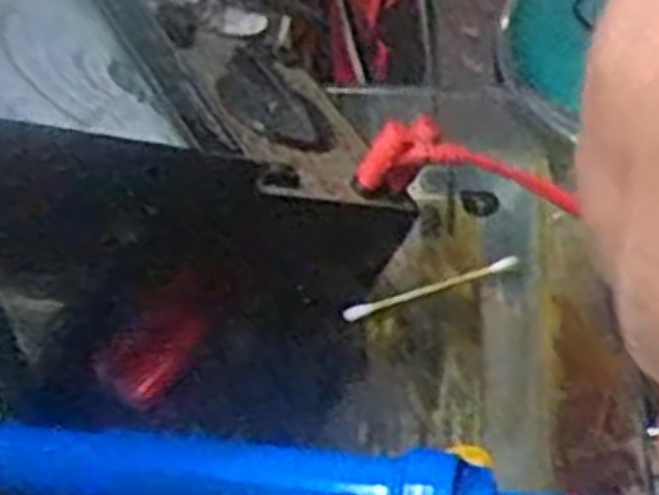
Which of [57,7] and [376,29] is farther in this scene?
[376,29]

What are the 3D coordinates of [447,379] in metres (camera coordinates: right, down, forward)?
(0.043, 0.048, 0.423)

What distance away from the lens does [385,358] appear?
0.426 metres

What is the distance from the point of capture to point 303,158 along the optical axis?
41.6 centimetres

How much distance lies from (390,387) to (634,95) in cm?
25.8

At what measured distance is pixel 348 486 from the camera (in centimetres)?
35.4

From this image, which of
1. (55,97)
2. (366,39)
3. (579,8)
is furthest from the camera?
(579,8)

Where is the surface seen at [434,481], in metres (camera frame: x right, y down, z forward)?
(0.031, 0.071, 0.348)

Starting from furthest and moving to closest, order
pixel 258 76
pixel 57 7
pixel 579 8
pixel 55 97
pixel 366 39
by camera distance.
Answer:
1. pixel 579 8
2. pixel 366 39
3. pixel 258 76
4. pixel 57 7
5. pixel 55 97

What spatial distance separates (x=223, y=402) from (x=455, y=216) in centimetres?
12.9

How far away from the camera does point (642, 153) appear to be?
0.175 meters

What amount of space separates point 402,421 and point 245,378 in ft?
0.189

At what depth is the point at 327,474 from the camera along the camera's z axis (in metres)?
0.359

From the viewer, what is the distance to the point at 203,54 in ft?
1.467

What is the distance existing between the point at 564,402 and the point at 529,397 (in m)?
0.013

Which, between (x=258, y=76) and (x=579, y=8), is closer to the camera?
(x=258, y=76)

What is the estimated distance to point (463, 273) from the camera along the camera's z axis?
1.462ft

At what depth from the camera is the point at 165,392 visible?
41.4 cm

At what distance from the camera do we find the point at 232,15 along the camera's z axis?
646 mm

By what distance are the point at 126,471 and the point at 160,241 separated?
0.078 meters

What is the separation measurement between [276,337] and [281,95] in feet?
0.300

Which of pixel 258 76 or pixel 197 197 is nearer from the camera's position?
pixel 197 197

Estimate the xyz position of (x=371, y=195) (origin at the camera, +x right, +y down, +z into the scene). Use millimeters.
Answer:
(15, -18, 413)
